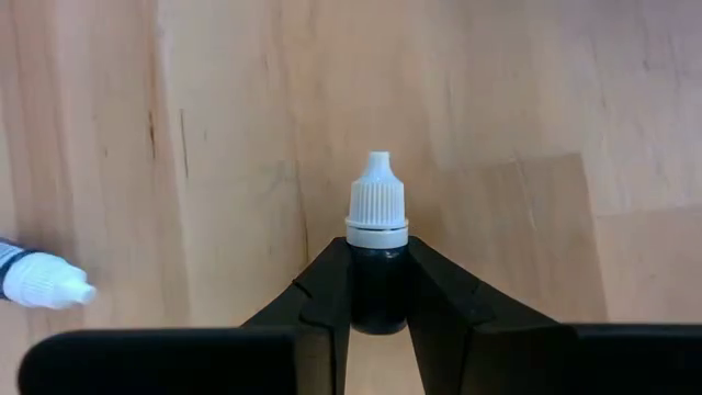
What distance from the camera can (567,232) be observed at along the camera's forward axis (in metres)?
0.106

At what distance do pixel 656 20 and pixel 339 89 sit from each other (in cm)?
9.6

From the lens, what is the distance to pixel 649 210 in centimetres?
10.3

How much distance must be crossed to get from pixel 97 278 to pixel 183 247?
3.8cm

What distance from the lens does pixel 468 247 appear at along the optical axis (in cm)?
11.1

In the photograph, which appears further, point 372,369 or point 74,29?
point 74,29

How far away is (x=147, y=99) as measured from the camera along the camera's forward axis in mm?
130

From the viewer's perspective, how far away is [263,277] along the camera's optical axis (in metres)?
0.121

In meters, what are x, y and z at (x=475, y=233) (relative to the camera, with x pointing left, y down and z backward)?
(-0.039, 0.012, -0.111)

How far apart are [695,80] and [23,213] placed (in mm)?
233

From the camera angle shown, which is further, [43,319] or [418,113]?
[43,319]

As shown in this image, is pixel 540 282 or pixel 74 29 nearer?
pixel 540 282

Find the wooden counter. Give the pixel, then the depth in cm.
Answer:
[527, 99], 10.9 cm

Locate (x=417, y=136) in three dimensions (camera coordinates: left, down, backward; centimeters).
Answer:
(-2.2, -1.9, -11.4)

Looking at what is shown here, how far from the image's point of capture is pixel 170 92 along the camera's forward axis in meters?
0.128

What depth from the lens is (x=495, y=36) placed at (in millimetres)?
111

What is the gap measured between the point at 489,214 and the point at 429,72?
0.159ft

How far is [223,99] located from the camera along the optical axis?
125 mm

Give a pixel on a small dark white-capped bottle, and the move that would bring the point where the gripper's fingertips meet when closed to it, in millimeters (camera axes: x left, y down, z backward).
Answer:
[377, 237], offset (3, -8, 17)
